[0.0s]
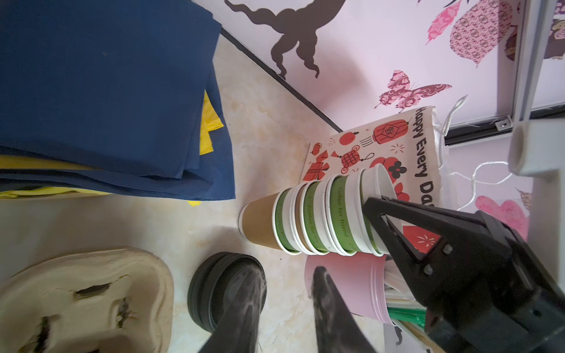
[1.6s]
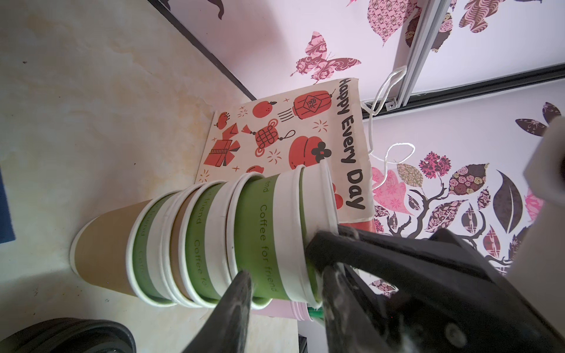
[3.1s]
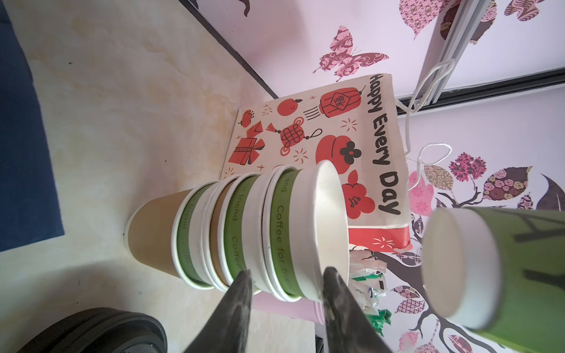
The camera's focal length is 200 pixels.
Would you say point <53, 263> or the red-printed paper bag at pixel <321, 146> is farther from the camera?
red-printed paper bag at pixel <321, 146>
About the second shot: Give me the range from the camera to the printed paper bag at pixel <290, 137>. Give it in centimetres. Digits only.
28.4
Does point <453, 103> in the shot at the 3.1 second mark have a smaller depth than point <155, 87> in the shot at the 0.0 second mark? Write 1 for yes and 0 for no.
0
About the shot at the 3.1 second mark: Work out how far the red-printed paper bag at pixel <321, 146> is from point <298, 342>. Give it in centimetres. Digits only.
52.6
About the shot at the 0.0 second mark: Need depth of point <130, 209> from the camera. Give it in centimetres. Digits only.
22.5
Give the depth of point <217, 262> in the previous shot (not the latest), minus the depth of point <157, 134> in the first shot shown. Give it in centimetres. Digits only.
-9.7
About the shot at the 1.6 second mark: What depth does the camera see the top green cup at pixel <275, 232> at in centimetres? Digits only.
10.6
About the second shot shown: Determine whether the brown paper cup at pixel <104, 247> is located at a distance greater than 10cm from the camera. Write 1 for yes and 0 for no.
1
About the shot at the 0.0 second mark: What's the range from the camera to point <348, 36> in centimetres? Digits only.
42.0
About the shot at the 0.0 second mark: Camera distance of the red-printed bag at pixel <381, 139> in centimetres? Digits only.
36.5
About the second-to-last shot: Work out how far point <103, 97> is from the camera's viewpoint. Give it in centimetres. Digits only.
21.0
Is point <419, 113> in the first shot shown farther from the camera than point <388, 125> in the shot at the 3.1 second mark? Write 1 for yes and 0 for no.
1
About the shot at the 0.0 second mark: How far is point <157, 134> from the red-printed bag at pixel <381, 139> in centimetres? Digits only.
35.1
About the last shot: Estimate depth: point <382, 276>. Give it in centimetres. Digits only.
24.5
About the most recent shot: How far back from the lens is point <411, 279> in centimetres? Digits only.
61.2
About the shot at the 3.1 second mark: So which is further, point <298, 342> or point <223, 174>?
point <298, 342>
